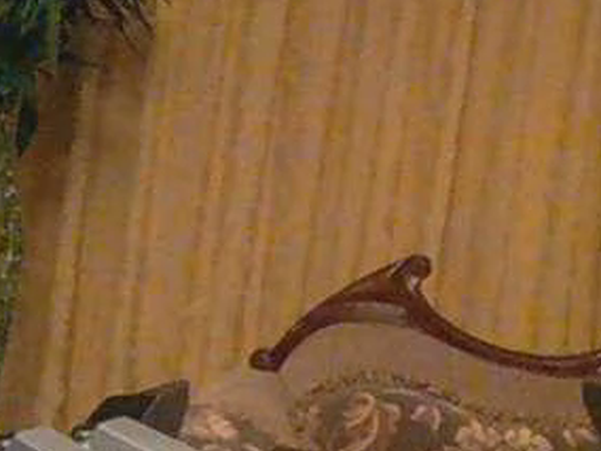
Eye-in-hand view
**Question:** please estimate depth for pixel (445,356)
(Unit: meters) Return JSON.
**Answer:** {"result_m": 1.8}

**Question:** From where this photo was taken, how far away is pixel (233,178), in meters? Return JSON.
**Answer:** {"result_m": 2.4}

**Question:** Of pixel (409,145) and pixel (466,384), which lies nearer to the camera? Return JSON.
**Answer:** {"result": "pixel (466,384)"}

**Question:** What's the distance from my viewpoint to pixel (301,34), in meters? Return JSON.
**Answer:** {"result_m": 2.4}

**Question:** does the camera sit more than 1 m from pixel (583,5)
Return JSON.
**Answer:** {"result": true}

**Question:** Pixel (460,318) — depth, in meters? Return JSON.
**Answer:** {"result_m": 2.4}

